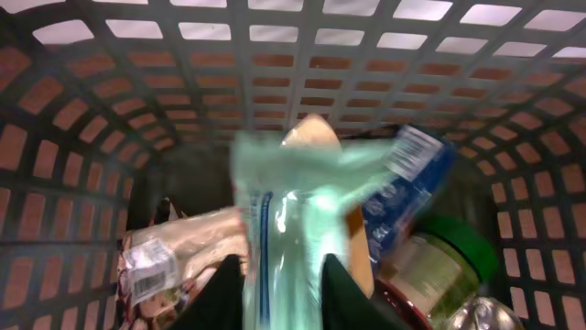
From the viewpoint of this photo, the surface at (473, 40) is 16.7 cm away.
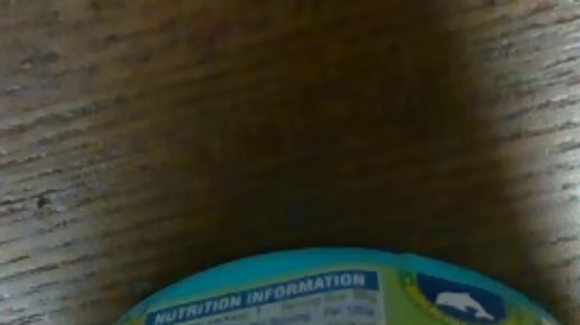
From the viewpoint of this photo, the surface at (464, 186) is 7.3 cm away.
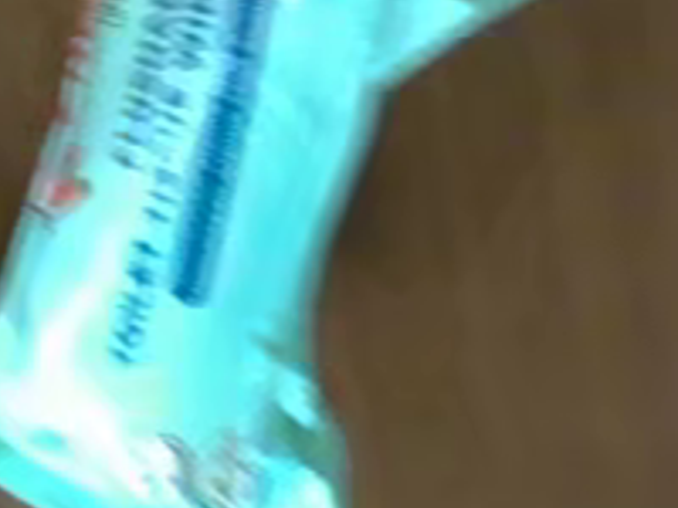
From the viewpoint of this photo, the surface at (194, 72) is 15.5 cm away.
